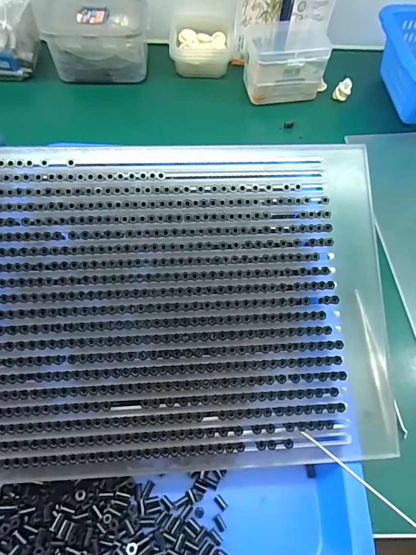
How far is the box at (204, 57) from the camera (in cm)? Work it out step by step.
Edges: (200, 14), (200, 77)
Real size ~ 8.5 cm
Size in pixels = 77 - 14 = 63 px
Focal length ~ 360 px
Distance = focal length * real size / size in pixels = 360 * 8.5 / 63 = 48.6 cm
